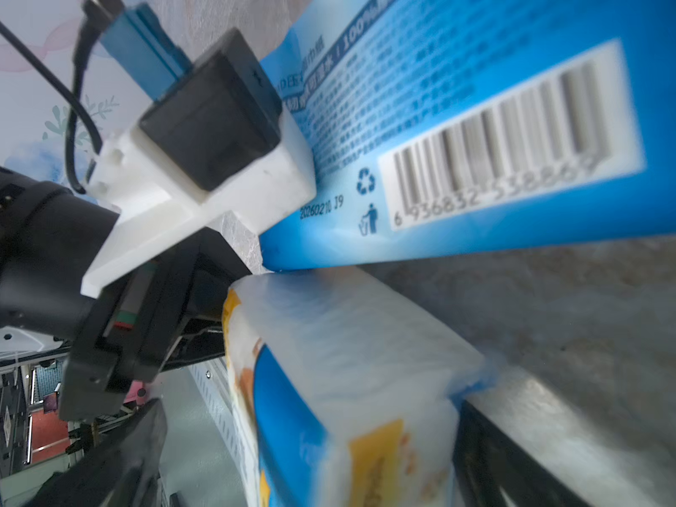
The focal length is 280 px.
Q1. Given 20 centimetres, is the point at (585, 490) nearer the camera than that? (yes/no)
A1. yes

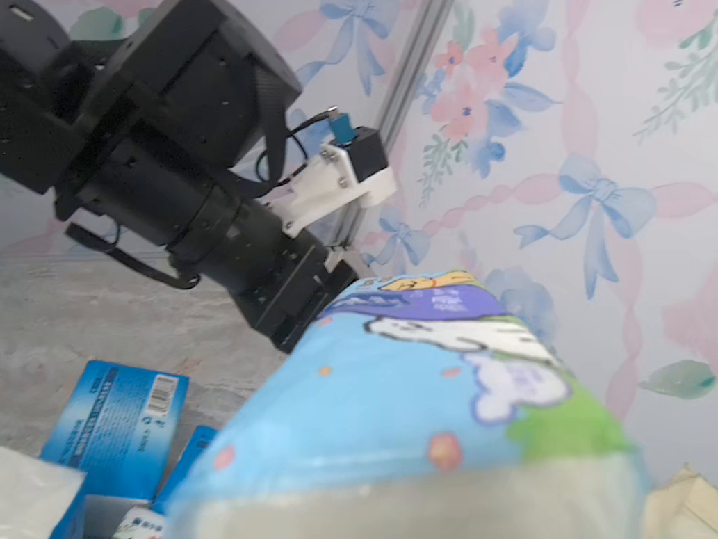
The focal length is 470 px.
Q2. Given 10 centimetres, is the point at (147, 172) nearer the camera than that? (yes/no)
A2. no

